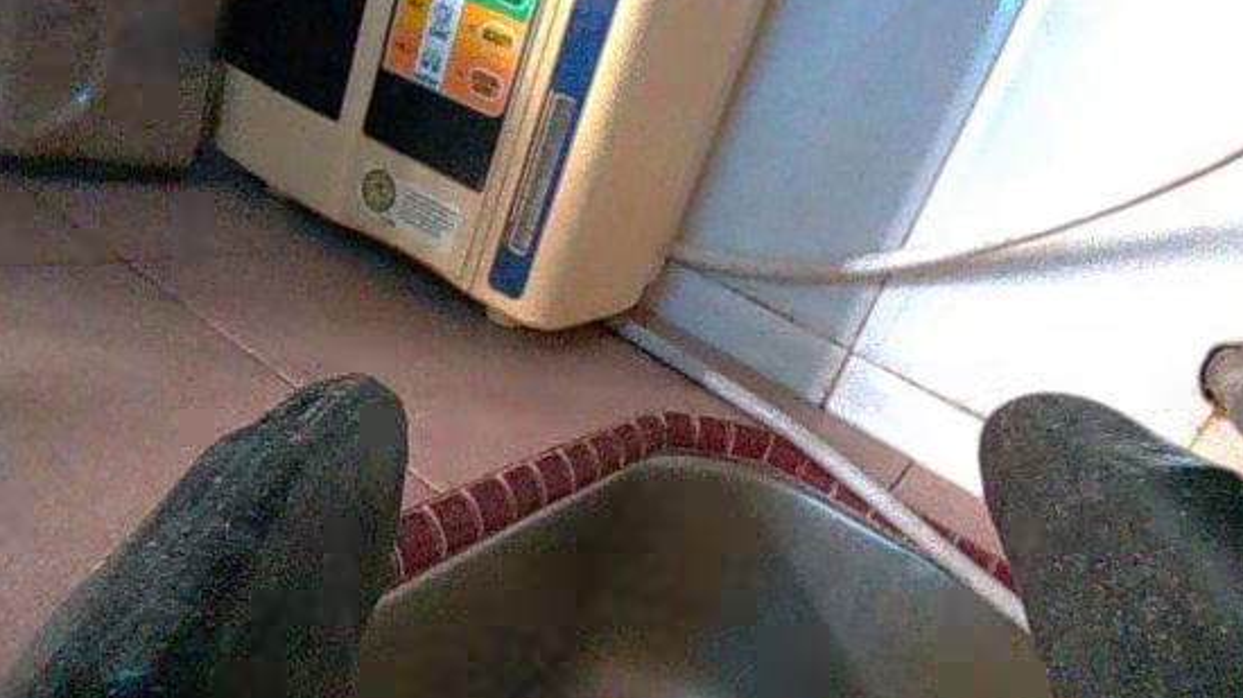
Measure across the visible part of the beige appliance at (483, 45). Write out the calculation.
Real span ≈ 24.5 cm
Endpoints: (235, 4), (732, 88)
Span in pixels = √((732 - 235)² + (88 - 4)²) = 504 px
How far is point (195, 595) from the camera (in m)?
0.06
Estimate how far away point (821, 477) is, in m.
0.42
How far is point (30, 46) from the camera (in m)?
0.38
